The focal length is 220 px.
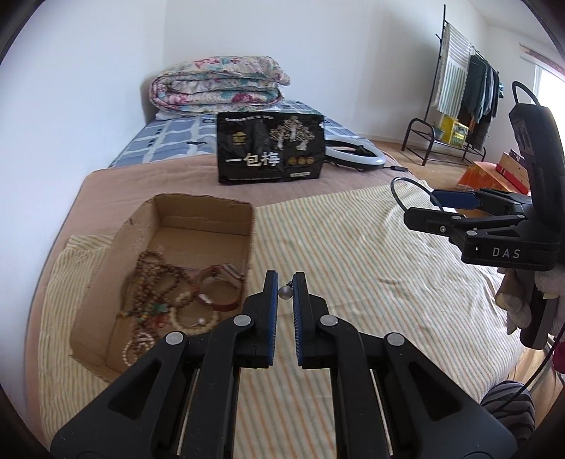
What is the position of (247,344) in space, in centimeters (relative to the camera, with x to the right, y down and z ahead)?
(-1.2, 4.0, 6.3)

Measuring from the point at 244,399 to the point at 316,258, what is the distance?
21.2 centimetres

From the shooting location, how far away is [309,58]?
1310 millimetres

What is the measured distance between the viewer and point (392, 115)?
180.5 centimetres

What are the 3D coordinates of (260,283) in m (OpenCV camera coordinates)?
(-0.030, 0.078, 0.270)

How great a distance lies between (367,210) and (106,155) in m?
0.786

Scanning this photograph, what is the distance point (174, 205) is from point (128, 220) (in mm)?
79

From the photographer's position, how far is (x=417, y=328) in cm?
22.6

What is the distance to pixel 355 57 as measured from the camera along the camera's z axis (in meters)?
1.359

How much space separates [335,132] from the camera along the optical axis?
0.897 m

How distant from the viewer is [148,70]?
2.617ft

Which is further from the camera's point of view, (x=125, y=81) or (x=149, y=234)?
(x=125, y=81)

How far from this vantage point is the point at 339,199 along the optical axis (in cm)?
43.6

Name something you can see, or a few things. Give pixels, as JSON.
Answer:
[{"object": "small pearl earring", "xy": [284, 292]}]

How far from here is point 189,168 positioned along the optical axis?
0.487m

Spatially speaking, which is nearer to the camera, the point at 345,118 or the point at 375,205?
the point at 375,205

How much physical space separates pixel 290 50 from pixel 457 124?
68.77 inches

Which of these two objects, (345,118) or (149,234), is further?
(345,118)
